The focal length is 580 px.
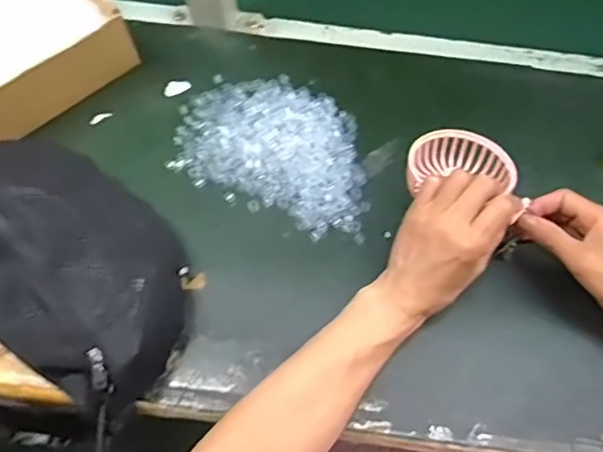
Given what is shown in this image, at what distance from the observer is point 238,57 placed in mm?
631

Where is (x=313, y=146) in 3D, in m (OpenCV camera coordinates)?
(0.012, -0.075, 0.548)

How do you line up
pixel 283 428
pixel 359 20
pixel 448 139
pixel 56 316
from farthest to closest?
pixel 359 20 > pixel 448 139 > pixel 56 316 > pixel 283 428

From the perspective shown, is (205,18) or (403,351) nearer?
(403,351)

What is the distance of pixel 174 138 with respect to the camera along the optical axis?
58.2 cm

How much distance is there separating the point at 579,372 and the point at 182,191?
38.5cm

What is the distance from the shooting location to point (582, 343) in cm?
46.8

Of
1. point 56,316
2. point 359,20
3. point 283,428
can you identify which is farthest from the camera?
point 359,20

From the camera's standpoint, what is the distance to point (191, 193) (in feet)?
1.81

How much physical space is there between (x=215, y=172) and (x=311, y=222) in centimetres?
10.6

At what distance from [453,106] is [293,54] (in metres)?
0.18

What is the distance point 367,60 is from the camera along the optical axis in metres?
0.60

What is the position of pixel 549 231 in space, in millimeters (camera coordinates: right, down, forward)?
(200, 5, 446)

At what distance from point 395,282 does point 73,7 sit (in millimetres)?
407

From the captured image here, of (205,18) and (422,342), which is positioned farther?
(205,18)

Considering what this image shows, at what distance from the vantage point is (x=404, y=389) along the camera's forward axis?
0.48 metres

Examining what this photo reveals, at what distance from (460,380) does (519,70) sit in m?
0.33

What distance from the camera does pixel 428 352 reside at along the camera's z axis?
0.49 meters

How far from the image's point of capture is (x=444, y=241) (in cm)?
42.0

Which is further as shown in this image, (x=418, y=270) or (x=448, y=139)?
(x=448, y=139)

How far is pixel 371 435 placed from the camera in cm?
44.7

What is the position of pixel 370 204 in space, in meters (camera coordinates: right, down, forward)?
(0.065, -0.020, 0.534)

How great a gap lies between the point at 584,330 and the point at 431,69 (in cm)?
30.4
